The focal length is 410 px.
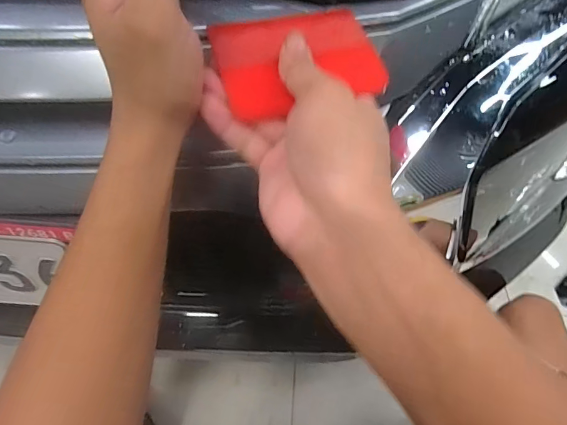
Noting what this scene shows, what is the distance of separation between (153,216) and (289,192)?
0.09m

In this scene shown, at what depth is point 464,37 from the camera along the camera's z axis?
311mm

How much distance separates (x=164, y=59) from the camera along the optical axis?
201 millimetres

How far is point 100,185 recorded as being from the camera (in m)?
0.24

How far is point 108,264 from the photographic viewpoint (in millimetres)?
245

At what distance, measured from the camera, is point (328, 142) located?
0.19m

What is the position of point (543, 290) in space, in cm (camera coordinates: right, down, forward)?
(78.2, 23.1, 121.4)

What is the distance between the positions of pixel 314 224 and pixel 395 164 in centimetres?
13.6

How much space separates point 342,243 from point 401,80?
0.18 m

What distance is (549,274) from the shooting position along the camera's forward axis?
3.963 ft

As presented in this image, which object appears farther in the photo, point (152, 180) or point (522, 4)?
point (522, 4)

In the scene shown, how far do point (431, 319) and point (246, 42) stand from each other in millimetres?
196

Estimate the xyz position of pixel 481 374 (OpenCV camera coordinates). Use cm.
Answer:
(8.4, 6.8, 17.8)

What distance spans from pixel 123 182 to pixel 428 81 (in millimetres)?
237

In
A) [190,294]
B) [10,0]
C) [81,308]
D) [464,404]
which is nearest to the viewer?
[464,404]

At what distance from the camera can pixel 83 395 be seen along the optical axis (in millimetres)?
247

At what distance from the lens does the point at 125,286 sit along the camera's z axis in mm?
253

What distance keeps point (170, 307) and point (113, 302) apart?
33.4 centimetres

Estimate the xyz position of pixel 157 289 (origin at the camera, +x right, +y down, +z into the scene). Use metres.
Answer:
(-0.080, 0.048, 0.276)

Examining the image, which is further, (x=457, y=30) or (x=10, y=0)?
(x=10, y=0)

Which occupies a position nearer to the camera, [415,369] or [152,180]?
[415,369]

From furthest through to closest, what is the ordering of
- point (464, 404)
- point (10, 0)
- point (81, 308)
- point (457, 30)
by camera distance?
point (10, 0) → point (457, 30) → point (81, 308) → point (464, 404)

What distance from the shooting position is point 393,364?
190 millimetres
